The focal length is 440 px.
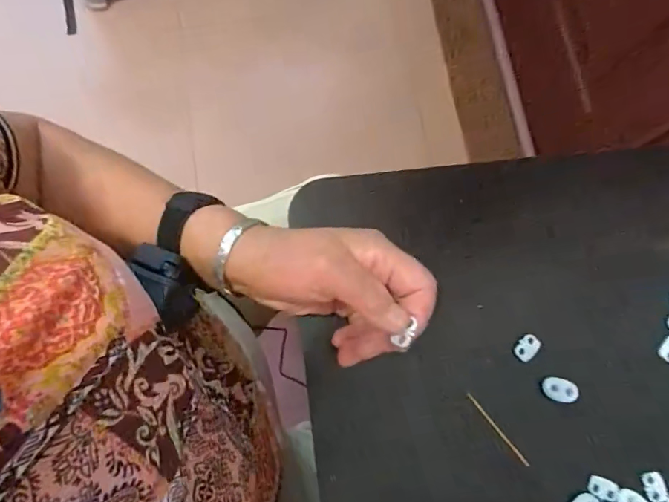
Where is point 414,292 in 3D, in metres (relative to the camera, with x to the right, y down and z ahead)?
(0.045, 0.024, 0.253)

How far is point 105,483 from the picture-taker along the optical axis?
180 millimetres

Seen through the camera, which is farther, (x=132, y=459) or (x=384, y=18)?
(x=384, y=18)

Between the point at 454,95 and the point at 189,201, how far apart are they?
1.164 metres

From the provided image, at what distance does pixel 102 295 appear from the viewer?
8.20 inches

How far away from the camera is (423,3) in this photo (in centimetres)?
126.7

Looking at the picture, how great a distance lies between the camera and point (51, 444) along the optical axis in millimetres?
172

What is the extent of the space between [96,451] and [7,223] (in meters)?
0.117

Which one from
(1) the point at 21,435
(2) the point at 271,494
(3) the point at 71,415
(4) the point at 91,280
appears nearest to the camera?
(1) the point at 21,435

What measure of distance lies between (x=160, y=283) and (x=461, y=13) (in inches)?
50.51

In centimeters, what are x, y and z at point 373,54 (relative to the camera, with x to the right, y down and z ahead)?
(11.6, -59.2, 132.6)

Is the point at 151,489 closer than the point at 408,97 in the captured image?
Yes

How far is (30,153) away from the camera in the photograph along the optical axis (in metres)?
0.311

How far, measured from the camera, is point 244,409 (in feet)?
1.121

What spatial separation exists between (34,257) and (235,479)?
190 mm

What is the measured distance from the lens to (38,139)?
31.5 cm

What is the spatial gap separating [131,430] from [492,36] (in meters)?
1.335

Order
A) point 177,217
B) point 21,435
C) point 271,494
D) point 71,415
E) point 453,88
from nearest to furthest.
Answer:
1. point 21,435
2. point 71,415
3. point 177,217
4. point 271,494
5. point 453,88

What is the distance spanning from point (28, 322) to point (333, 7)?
142.1 cm

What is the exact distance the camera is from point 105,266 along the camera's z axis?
0.732 feet

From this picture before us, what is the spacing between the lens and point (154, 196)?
1.013ft

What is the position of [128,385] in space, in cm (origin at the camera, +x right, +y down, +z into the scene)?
(-10.0, 6.5, 20.5)

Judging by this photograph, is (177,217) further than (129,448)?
Yes
